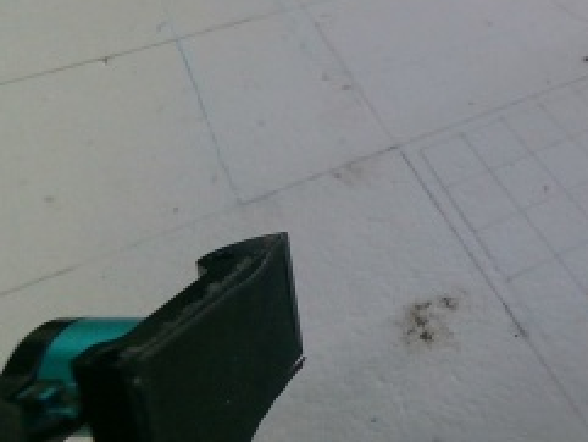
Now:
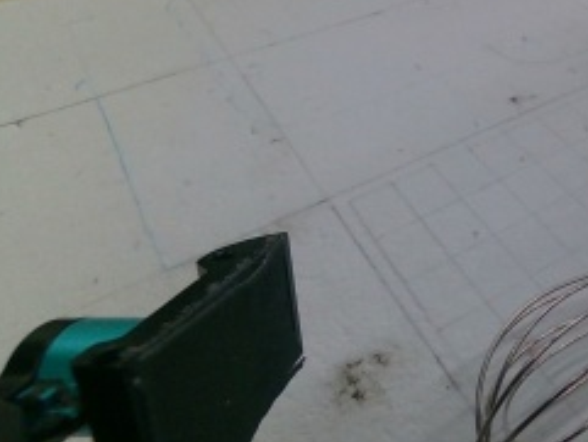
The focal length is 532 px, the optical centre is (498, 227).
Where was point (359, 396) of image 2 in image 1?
[427, 337]
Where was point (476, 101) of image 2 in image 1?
[548, 59]
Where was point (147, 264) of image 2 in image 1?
[223, 198]
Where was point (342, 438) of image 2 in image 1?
[410, 375]
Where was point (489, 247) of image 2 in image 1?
[559, 202]
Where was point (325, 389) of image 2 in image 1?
[394, 328]
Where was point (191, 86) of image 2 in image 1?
[265, 32]
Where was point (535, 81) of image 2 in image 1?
out of view
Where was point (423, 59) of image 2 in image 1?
[494, 16]
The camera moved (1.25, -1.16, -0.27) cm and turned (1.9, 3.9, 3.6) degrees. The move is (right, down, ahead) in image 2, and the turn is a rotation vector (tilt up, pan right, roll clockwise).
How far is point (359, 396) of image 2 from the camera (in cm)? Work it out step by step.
Match in image 1: (427, 337)
Lens distortion: small
With the camera's turn undone = (427, 337) rotated by (-1.9, -3.9, -3.6) degrees = (397, 362)
Shift in x = 397 - 359 = 38 px
Pixels from centre = 397 - 498 = -101 px
Depth = (focal length * move right - pixels from centre * move ahead) / shift = (532 * 1.25 - (-101) * (-0.27)) / 38 = (665 - 27.27) / 38 = 637.73 / 38 = 16.8 cm
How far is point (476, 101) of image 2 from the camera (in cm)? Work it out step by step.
Match in image 1: (548, 59)
Lens distortion: small
With the camera's turn undone = (548, 59) rotated by (-1.9, -3.9, -3.6) degrees = (501, 77)
Shift in x = 501 - 476 = 25 px
Pixels from centre = 501 - 498 = 3 px
Depth = (focal length * move right - pixels from centre * move ahead) / shift = (532 * 1.25 - 3 * (-0.27)) / 25 = (665 - (-0.81)) / 25 = 665.81 / 25 = 26.6 cm
